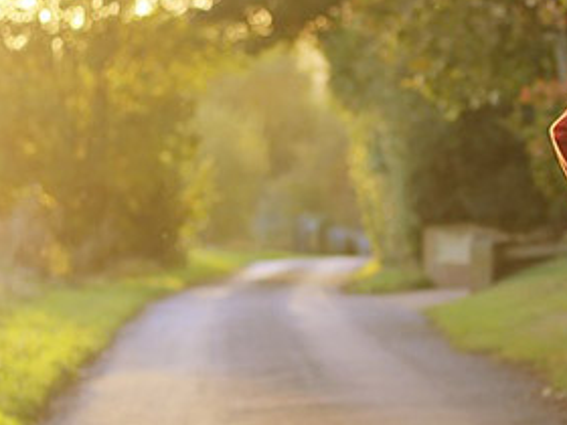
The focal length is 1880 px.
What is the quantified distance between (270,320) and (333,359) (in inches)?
324

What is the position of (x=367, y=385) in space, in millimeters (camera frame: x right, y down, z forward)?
(823, 1682, 18337)

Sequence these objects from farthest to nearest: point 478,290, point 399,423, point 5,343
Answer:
point 478,290 > point 5,343 > point 399,423

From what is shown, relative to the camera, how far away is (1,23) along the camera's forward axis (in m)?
42.9

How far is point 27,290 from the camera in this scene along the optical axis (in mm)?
31594

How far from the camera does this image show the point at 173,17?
4528 centimetres

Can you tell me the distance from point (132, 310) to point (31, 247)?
16.9 feet

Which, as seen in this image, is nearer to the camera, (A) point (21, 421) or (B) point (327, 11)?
(A) point (21, 421)

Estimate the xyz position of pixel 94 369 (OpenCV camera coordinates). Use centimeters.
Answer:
(-213, 177, 2165)

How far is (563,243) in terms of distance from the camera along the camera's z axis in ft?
128

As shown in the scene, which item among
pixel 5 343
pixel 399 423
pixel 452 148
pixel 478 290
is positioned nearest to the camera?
pixel 399 423

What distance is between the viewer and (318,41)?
40.0 m

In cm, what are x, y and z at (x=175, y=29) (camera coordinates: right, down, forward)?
(-262, -446, 4589)

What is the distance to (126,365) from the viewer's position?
22.1m

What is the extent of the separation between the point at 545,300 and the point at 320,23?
43.4ft

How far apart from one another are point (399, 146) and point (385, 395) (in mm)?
27335

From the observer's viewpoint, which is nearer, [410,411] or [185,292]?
[410,411]

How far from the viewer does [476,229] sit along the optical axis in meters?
39.4

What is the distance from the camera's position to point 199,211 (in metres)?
54.2

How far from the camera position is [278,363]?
70.1ft

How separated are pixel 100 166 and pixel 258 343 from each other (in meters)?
21.2

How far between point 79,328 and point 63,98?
19448mm

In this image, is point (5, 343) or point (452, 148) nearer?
point (5, 343)
